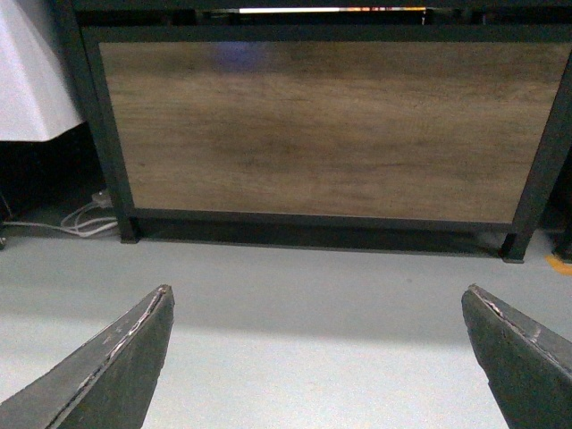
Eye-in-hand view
**Estimate the camera's range to the wood panel located at (x=321, y=126). Roughly is fine.**
The camera's distance to the wood panel located at (x=321, y=126) comes out to 82 cm.

**What's the depth to the surface at (x=368, y=60)? Roughly is fine.**
The distance from the camera to the surface at (x=368, y=60) is 74 cm.

**Estimate the camera's range to the surface at (x=318, y=105). Roughly is fine.**
Relative to the camera, the surface at (x=318, y=105) sits at a depth of 79 cm.

**Tell me the distance from the camera to the surface at (x=65, y=46). Roughly is fine.**
Measured from the camera, the surface at (x=65, y=46) is 78 cm away.

**Tell which is farther away: the surface at (x=442, y=71) or the surface at (x=238, y=160).**
Checking the surface at (x=442, y=71) against the surface at (x=238, y=160), the farther from the camera turns out to be the surface at (x=238, y=160).

**I want to know how far the surface at (x=65, y=46) is from the wood panel located at (x=321, y=126). Roughly is fine.**
The distance separating the surface at (x=65, y=46) and the wood panel located at (x=321, y=126) is roughly 59 cm.

**Give me the range from the camera to the surface at (x=102, y=224). Roughly is fine.**
As far as I can tell, the surface at (x=102, y=224) is 113 cm from the camera.

**please estimate depth for the surface at (x=41, y=46)
Roughly is fine.**
The z-distance from the camera to the surface at (x=41, y=46) is 78 cm.

